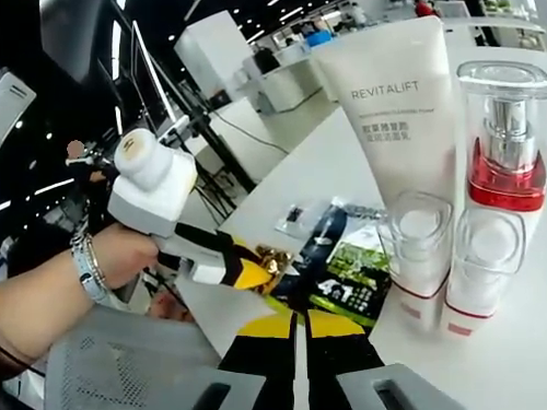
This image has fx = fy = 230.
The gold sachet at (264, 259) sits 28.5 centimeters from the camera.
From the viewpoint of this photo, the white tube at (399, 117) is 8.2 centimeters away.
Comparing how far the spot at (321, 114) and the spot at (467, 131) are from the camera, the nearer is the spot at (467, 131).
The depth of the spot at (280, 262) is 26.9 centimeters.
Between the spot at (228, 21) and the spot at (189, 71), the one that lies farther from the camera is the spot at (189, 71).
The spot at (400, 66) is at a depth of 6.7 centimeters.
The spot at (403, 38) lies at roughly 5.9 centimeters from the camera.
